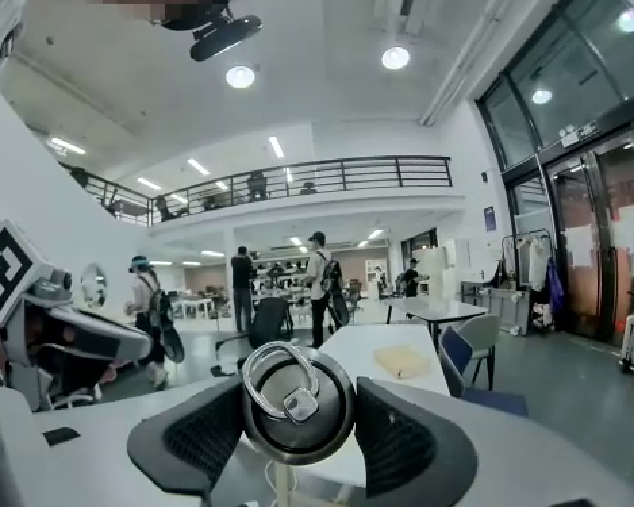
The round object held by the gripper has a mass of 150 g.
Is the spot at pixel x=391, y=248 less than 350 centimetres out from the lens? Write 1 for yes and 0 for no. 0
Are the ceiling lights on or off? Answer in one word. On
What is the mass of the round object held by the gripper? The round object held by the gripper has a mass of 150 g.
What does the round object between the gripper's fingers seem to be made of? Metal, probably steel
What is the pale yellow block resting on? The pale yellow block is on a white table.
